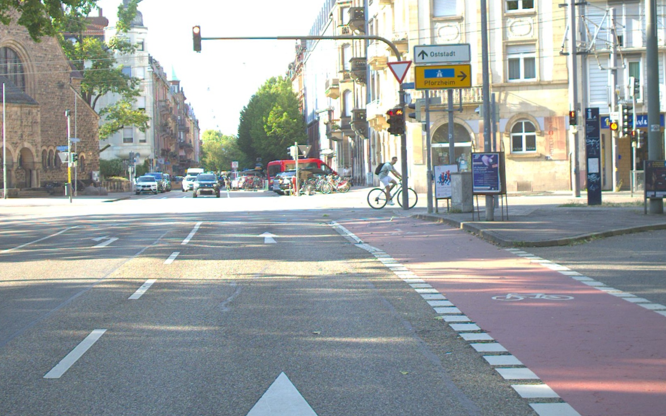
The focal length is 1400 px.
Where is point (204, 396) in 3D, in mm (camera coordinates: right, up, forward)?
(-841, -1223, 9169)

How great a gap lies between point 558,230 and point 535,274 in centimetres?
823

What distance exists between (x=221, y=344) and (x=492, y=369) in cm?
254

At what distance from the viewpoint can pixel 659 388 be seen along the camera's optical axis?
9.48 metres

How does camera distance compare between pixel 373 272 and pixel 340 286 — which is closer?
pixel 340 286

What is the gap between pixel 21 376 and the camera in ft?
33.1

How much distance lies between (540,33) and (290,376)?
64.7 meters

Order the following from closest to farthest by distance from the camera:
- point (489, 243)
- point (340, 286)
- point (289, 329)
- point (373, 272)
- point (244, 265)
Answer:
point (289, 329)
point (340, 286)
point (373, 272)
point (244, 265)
point (489, 243)

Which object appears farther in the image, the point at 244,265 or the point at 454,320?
the point at 244,265

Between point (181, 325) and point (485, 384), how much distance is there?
436 centimetres

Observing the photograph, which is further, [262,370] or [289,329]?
[289,329]

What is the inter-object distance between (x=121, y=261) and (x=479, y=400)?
13.5 m

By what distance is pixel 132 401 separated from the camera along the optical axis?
355 inches

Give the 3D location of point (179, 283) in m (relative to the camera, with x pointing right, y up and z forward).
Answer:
(-1.95, -0.95, 17.82)

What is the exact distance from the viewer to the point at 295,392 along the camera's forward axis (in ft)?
30.6

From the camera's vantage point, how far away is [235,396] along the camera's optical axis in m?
9.23

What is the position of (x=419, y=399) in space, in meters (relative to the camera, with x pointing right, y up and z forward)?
(0.55, -1.22, 9.03)

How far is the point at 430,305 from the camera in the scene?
1467 cm

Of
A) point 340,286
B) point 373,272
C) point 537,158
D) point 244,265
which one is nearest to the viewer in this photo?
point 340,286

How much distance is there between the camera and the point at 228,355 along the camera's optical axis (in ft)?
36.1

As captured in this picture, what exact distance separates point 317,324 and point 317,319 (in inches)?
14.9

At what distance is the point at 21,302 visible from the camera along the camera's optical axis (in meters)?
15.6

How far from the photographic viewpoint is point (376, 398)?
9182mm
